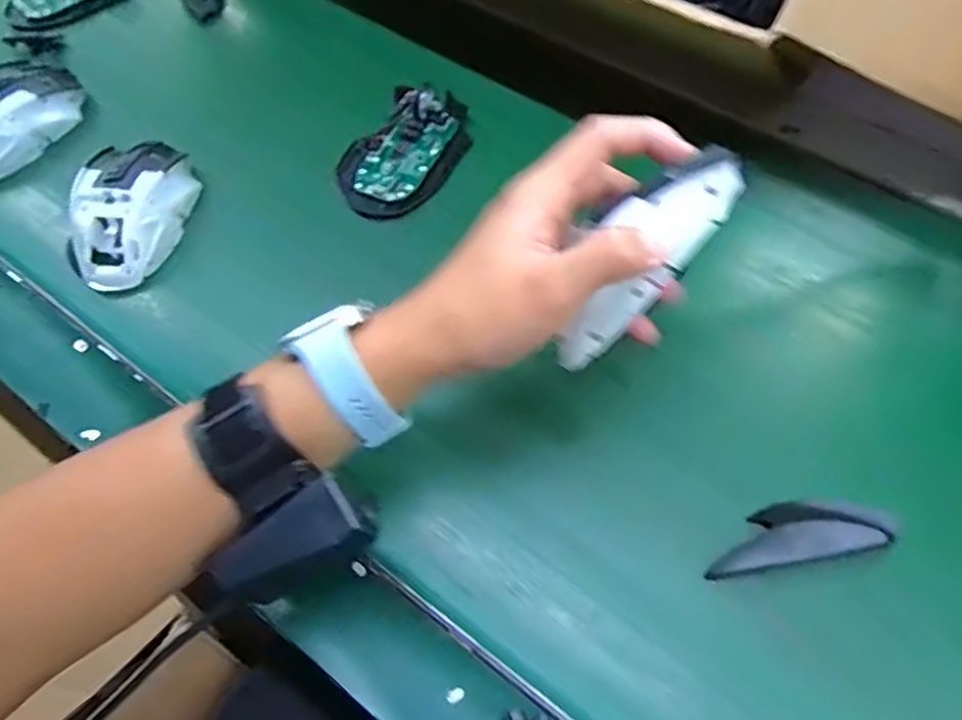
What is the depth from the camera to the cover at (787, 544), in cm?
34.7
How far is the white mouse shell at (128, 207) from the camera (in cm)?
44.9
